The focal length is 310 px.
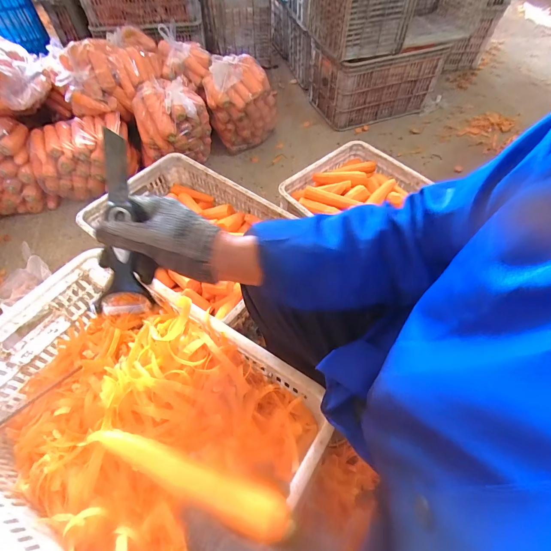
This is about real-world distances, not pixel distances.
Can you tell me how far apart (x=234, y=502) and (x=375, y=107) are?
1.614 metres

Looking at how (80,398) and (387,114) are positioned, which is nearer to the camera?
(80,398)

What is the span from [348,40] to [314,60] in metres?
0.424

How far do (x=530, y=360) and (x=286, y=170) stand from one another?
1266 mm

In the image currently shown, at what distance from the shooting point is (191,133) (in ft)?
3.897

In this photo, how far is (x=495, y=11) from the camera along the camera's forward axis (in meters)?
1.505

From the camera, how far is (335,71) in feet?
4.462

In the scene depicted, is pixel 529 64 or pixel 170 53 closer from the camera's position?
pixel 170 53

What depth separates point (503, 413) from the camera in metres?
0.186

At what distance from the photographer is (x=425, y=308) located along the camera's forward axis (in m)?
0.276

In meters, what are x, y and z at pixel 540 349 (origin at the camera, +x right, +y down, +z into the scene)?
(0.144, 0.040, 0.171)

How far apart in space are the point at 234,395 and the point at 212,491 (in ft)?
0.899

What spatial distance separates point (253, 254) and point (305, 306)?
0.295 feet

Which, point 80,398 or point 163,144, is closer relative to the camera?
point 80,398

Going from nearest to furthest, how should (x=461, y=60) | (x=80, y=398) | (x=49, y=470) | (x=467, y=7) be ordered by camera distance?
(x=49, y=470) < (x=80, y=398) < (x=467, y=7) < (x=461, y=60)

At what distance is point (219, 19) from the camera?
1.970 m

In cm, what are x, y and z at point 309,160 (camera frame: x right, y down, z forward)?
(15.0, -50.4, 138.4)

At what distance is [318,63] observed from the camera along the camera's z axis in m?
1.528

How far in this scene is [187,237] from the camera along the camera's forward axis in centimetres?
31.6

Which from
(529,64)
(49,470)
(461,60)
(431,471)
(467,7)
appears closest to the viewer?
(431,471)

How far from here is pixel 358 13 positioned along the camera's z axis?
113.8cm

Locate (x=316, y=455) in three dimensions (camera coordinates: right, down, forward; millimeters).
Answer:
(58, 259, 453)

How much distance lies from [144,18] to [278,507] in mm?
2221
